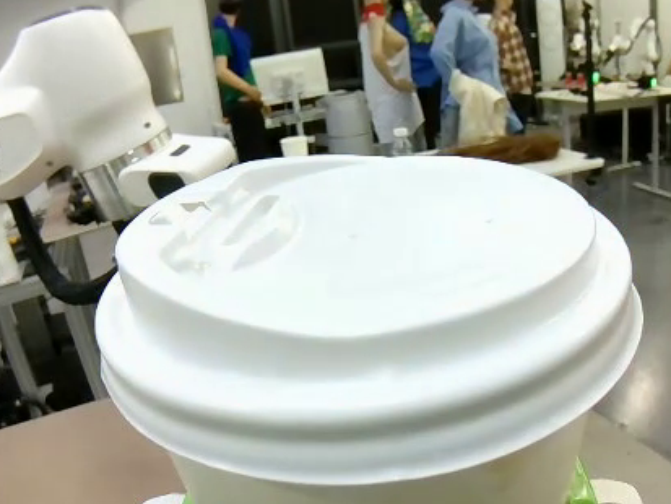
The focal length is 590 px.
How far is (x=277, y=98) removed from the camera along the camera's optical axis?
4.750m

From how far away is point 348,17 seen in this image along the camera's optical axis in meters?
6.368

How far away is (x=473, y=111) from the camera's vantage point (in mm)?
2571

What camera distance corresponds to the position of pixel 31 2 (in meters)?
5.006

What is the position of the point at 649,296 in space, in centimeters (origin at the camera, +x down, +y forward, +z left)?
(21.3, 273.8, -160.6)

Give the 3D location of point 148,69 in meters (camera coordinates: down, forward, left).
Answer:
(-1.900, 5.730, 1.930)

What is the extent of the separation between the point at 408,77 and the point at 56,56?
2769 millimetres

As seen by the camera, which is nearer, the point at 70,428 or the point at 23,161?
the point at 23,161

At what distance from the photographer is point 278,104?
5.056 metres

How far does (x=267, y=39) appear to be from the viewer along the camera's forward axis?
6116 millimetres

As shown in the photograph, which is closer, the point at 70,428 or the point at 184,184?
the point at 184,184

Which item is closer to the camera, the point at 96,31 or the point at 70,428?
the point at 96,31

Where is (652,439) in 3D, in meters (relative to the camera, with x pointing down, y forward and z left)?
(0.639, 1.772, -1.096)

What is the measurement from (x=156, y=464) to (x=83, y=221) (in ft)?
4.786

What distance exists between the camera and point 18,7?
4.962 metres

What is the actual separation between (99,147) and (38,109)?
0.060 meters

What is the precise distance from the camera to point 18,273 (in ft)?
6.387

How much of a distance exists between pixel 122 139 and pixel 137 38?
5.869m

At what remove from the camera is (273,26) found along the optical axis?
6.103 metres

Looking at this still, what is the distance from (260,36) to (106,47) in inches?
239.79
